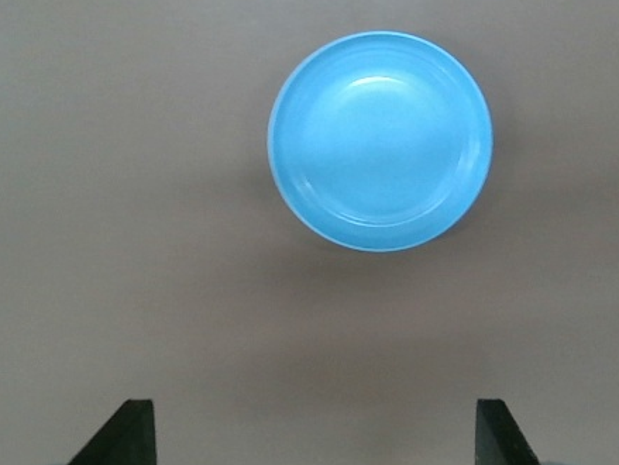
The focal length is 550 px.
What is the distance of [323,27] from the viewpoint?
47.3cm

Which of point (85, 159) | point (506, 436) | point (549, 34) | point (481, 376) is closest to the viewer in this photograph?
point (506, 436)

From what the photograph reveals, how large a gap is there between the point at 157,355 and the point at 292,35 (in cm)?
35.2

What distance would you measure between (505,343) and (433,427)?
0.406ft

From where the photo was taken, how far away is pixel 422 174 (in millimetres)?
500

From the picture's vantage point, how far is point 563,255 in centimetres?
52.2

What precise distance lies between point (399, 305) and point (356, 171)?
0.146m

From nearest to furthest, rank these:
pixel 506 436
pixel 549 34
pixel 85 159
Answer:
pixel 506 436 → pixel 549 34 → pixel 85 159

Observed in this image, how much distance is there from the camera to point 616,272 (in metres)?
0.523

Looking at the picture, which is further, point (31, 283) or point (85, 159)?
point (31, 283)

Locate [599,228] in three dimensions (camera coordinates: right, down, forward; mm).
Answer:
(283, -3, 511)

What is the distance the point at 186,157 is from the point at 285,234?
0.388 ft

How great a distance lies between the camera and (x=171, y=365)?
59.1 centimetres

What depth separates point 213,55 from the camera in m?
0.488

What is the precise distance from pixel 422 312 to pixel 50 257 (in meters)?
0.375

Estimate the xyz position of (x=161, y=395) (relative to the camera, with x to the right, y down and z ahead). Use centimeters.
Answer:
(-15.6, 17.3, 60.3)

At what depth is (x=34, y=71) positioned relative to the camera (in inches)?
19.84

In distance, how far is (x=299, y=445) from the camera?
611mm

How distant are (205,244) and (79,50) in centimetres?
20.9

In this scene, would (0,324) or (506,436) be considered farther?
(0,324)

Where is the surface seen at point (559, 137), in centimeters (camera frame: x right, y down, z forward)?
(23.2, -8.8, 48.6)

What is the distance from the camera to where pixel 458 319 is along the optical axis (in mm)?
550

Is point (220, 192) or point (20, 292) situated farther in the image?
point (20, 292)
